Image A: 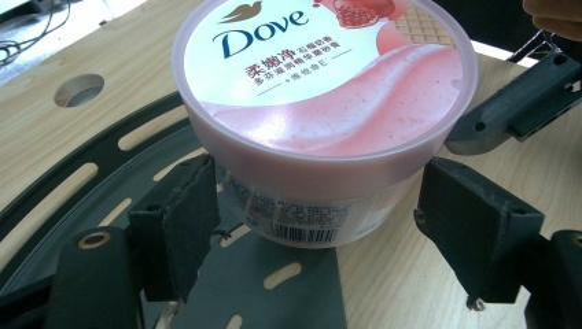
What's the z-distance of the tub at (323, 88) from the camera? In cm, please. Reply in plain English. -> Its depth is about 7.5 cm.
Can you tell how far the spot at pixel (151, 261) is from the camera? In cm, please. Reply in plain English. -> 6.8 cm from the camera.
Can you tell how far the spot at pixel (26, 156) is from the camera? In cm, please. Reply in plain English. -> Close to 25.6 cm.
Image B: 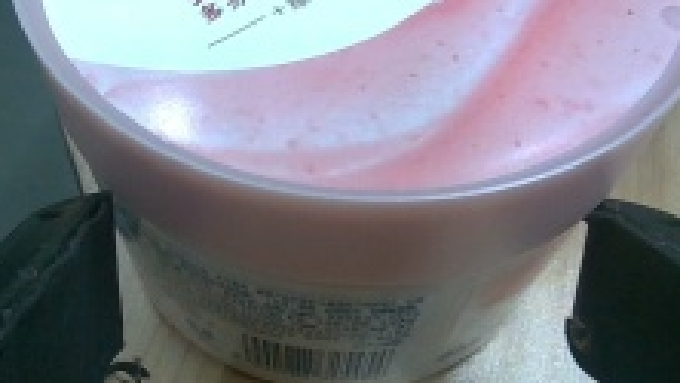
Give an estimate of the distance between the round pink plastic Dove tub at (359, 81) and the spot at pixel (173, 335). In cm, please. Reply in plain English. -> My estimate is 8.0 cm.
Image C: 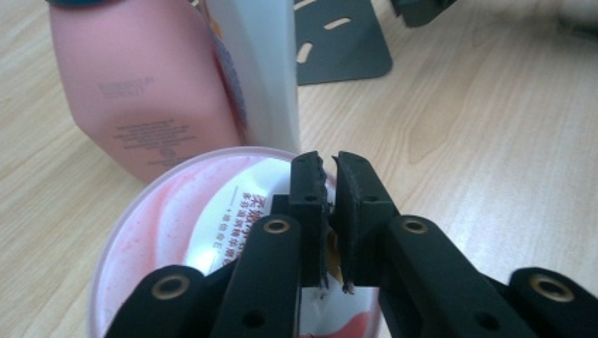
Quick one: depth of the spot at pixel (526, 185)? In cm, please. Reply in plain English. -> The camera is 18.7 cm from the spot at pixel (526, 185).
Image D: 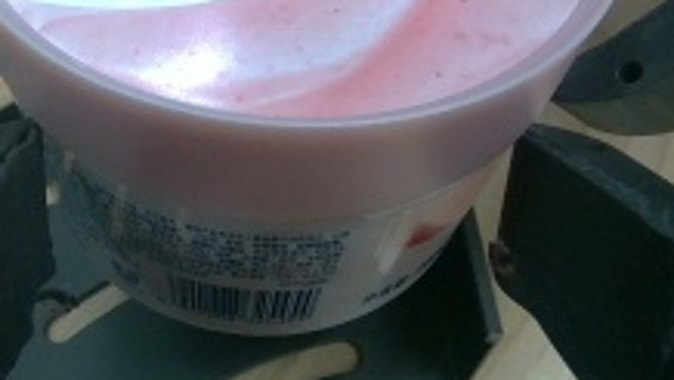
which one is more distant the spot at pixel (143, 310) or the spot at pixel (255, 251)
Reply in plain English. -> The spot at pixel (143, 310) is further.
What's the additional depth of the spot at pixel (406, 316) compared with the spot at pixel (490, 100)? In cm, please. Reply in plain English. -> Around 11.0 cm deeper.
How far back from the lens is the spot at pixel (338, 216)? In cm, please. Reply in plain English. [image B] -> The depth is 6.6 cm.
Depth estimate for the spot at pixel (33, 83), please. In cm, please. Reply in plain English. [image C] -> Depth: 24.3 cm.
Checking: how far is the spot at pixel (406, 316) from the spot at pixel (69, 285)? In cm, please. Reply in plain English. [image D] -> Close to 9.0 cm.
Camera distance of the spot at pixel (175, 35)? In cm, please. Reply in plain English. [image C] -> 12.9 cm or so.
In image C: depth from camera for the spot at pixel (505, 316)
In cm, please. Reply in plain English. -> It's about 4.7 cm away.
